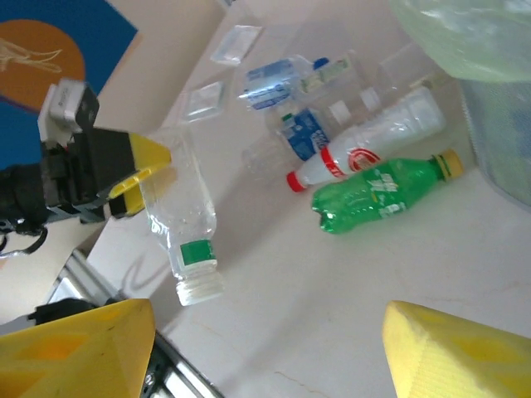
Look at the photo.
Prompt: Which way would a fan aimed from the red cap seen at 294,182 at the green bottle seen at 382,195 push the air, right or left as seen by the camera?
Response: right

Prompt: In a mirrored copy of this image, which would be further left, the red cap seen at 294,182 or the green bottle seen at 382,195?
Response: the green bottle

